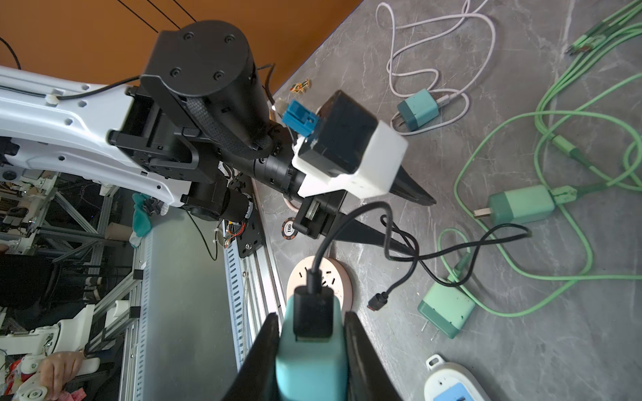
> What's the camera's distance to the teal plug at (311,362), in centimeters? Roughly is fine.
About 7 cm
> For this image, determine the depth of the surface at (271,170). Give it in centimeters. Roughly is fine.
About 20 cm
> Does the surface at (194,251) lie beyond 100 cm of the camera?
No
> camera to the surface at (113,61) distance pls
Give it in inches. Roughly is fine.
About 19 in
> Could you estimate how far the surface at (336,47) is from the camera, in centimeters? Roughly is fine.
About 51 cm
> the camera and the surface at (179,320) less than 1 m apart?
Yes
